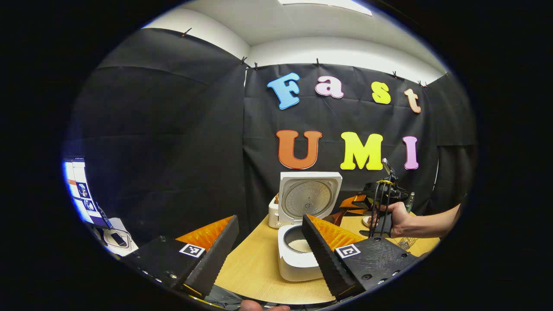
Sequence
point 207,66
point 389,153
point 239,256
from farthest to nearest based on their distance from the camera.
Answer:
point 389,153 → point 207,66 → point 239,256

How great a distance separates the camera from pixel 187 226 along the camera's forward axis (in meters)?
0.534

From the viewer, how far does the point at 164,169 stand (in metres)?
0.475

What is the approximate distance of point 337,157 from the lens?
2.810 ft

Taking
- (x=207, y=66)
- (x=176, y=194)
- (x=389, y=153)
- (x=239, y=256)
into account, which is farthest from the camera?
(x=389, y=153)

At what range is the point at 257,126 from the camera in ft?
3.094

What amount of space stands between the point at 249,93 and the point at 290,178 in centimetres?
84.5

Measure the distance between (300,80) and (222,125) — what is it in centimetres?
67.9

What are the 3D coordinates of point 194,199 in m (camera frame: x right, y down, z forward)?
(-0.430, 0.263, 0.605)

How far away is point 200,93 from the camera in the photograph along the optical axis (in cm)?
60.7

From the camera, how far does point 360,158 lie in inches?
31.92

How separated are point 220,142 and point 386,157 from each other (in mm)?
1129

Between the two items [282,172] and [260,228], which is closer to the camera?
[282,172]

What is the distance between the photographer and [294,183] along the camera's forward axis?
0.429m

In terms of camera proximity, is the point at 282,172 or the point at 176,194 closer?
the point at 282,172

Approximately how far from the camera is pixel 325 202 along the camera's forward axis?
0.471 metres

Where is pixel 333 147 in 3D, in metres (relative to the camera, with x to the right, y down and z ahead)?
(0.386, -0.069, 0.865)

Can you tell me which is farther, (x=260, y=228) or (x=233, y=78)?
(x=233, y=78)

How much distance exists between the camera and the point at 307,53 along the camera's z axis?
866mm

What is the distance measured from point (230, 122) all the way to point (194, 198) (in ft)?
1.842

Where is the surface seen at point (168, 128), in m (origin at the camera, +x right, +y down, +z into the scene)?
(-0.493, -0.144, 0.479)

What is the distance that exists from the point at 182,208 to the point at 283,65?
4.285ft

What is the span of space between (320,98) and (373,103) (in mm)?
426
